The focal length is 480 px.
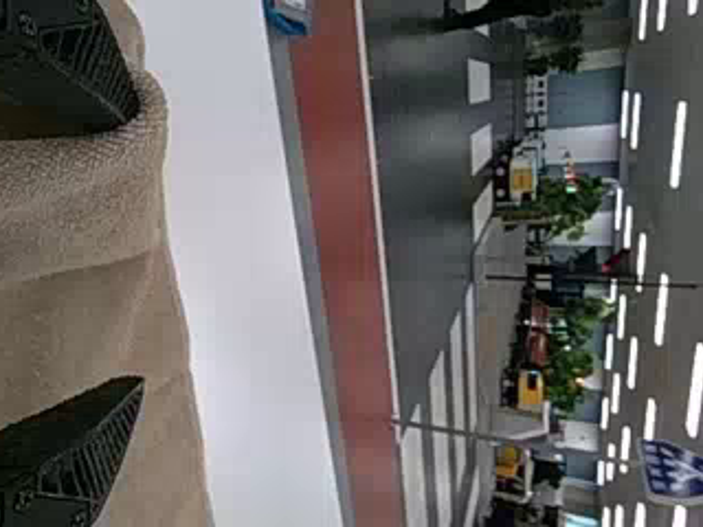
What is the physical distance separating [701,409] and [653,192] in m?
4.480

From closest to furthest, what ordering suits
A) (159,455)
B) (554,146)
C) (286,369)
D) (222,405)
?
(159,455)
(222,405)
(286,369)
(554,146)

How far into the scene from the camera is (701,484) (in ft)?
8.514

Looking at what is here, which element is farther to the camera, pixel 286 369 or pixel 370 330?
pixel 370 330

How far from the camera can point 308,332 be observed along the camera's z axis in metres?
0.546

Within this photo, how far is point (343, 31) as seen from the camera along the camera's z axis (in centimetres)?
262.5

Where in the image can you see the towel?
(62, 240)

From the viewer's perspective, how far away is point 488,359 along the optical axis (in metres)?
7.902

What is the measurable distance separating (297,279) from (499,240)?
27.328 ft

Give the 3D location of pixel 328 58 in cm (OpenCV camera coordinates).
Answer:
(-12.2, -107.2, 246.7)

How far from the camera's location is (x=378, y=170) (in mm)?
3186

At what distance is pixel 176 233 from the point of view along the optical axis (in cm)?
35.6

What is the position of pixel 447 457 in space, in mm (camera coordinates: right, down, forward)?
(1018, 2085, 5145)

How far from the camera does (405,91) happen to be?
11.991ft

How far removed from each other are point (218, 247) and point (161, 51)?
0.511 ft

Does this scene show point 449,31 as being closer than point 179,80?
No

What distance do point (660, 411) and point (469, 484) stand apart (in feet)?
11.583

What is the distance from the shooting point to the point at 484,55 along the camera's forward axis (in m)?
7.025
